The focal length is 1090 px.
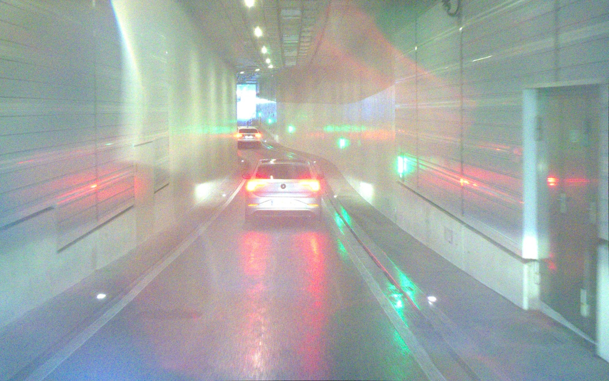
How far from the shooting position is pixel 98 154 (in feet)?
45.3

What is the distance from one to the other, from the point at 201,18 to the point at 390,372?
2000cm

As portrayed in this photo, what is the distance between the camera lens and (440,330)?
10.1 metres

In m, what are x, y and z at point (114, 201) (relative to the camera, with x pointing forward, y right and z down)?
(15.12, -2.62, 0.20)

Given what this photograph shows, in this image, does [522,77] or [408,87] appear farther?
[408,87]

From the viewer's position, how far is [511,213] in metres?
11.7

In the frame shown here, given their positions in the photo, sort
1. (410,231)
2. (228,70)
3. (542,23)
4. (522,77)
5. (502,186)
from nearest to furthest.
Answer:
1. (542,23)
2. (522,77)
3. (502,186)
4. (410,231)
5. (228,70)

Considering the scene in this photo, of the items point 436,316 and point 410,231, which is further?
point 410,231

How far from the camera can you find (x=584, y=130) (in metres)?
9.07

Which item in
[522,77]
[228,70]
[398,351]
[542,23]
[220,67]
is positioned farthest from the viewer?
[228,70]

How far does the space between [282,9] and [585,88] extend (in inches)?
618

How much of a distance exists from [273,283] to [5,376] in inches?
607

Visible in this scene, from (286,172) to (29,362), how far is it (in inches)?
589

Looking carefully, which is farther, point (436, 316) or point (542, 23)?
point (436, 316)

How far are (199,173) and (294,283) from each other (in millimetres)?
6559

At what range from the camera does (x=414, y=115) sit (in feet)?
68.7

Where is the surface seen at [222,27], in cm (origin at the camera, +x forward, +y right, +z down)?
(2926, -216, -426)

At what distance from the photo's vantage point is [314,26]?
27.3 metres

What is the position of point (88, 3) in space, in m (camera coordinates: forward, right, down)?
(13.23, -2.60, -2.22)

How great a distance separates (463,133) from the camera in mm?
14996

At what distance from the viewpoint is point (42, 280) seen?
35.5ft

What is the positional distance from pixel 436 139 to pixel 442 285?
191 inches

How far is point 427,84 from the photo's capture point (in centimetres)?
1884
